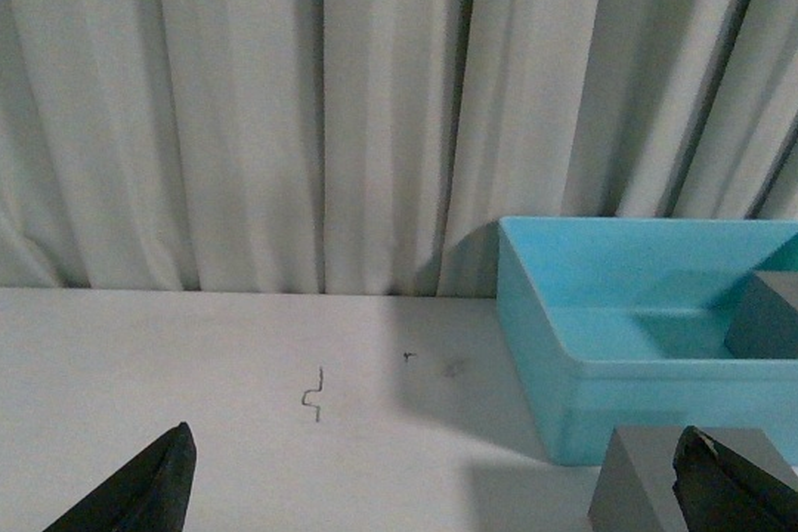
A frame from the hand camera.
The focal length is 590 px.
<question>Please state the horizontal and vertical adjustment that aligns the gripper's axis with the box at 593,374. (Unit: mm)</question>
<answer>The alignment correction needed for the box at 593,374 in the end effector's frame is 134 mm to the right and 154 mm down.</answer>
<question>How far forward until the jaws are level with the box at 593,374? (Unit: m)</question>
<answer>Estimated 0.226 m.</answer>
